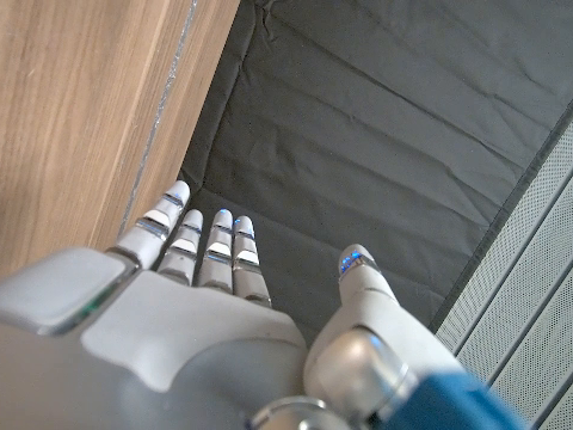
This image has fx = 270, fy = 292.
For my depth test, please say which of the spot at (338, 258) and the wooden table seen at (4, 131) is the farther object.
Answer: the spot at (338, 258)
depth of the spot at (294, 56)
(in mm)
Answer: 622 millimetres
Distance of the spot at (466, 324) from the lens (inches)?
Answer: 58.6 inches
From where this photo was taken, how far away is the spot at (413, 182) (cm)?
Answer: 71.4 centimetres
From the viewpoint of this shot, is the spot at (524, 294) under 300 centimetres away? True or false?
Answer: true
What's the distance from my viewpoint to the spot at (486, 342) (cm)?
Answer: 136.2 centimetres
